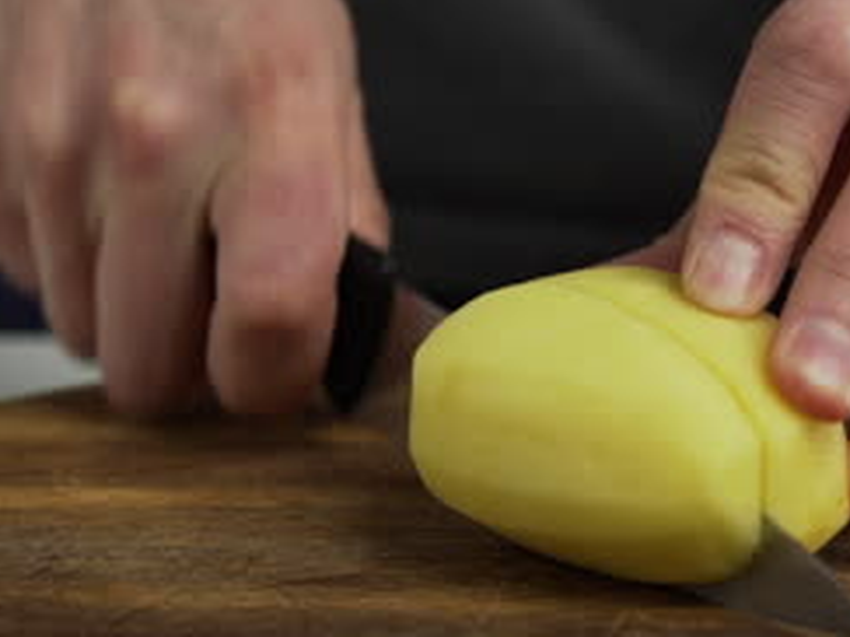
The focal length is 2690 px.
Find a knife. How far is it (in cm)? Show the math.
Position in the image: (358, 320)
Endpoints: (344, 414), (372, 246)
Apparent size = sqrt((372 - 344)^2 + (414 - 246)^2) = 170 px
True size ≈ 4.0 cm
Distance from the camera = focal length * true size / apparent size = 2690 * 4.0 / 170 = 63.3 cm
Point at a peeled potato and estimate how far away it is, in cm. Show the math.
Position in the image: (620, 428)
Endpoints: (414, 372), (844, 491)
Apparent size = sqrt((844 - 414)^2 + (491 - 372)^2) = 446 px
True size ≈ 8.9 cm
Distance from the camera = focal length * true size / apparent size = 2690 * 8.9 / 446 = 53.7 cm
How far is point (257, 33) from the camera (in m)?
0.614
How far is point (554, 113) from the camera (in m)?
0.798
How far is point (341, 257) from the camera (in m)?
0.617
